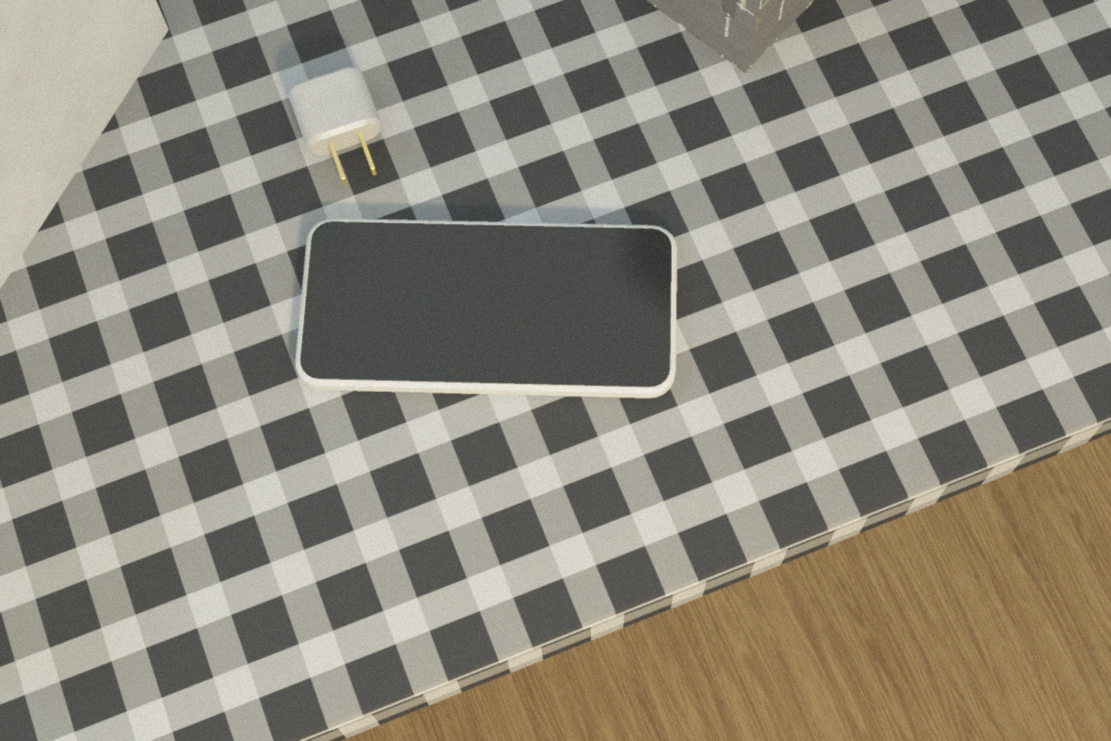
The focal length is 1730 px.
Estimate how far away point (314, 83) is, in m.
0.712
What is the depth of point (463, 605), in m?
0.651
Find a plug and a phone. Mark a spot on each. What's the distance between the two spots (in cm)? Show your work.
Plug: pixel (336, 114), depth ≈ 70.7 cm
Phone: pixel (489, 308), depth ≈ 68.4 cm
Difference in the image plane ≈ 10.2 cm
Depth difference = 70.7 - 68.4 = 2.3 cm
Distance = √(difference in the image plane² + depth difference²) = √(10.2² + 2.3²) = 10.5 cm
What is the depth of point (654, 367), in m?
0.674
